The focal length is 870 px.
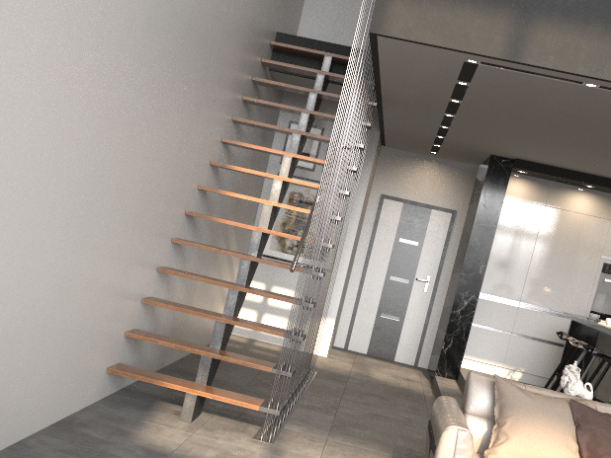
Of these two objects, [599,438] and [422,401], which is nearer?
[599,438]

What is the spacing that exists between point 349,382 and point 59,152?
202 inches

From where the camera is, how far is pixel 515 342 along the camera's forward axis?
32.7 feet

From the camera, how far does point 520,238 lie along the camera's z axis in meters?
10.0

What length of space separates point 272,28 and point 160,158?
10.7 ft

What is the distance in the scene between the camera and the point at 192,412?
18.1 ft

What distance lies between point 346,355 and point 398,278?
1.29m

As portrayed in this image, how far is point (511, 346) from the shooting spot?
9.97 m

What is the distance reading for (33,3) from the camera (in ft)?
11.8

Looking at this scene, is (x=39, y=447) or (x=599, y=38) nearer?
(x=39, y=447)

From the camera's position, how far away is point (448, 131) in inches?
346

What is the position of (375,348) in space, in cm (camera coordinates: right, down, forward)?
(91, 156, 1117)

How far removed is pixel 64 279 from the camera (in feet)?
14.8

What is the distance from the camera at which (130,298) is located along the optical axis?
5.81 metres

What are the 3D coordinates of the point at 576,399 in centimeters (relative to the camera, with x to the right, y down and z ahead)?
(152, 95, 482)

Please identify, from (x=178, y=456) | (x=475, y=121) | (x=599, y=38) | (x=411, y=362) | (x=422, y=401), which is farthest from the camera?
(x=411, y=362)

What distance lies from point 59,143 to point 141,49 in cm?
110

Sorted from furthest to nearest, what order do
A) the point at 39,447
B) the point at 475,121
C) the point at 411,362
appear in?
the point at 411,362, the point at 475,121, the point at 39,447

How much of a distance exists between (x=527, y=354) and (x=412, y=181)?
268 centimetres

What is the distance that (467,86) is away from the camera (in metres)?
6.46

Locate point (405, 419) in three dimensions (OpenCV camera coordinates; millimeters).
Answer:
(868, 1641, 7372)

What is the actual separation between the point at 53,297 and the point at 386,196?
7218 mm

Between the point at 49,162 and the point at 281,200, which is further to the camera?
the point at 281,200
